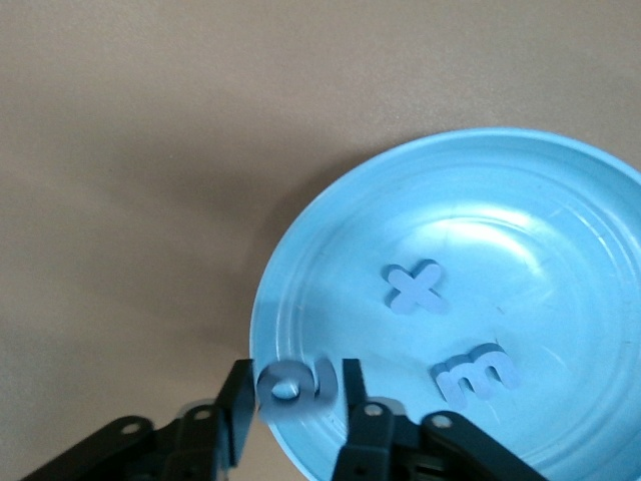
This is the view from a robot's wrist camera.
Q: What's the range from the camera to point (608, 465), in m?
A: About 0.177 m.
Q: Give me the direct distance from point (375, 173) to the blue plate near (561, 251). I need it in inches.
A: About 3.6 in.
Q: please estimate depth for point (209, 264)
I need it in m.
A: About 0.190 m.
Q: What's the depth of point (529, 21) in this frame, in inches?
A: About 6.2 in.
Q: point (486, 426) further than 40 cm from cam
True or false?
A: False.
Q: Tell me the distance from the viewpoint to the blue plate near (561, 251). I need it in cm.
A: About 16.9 cm.
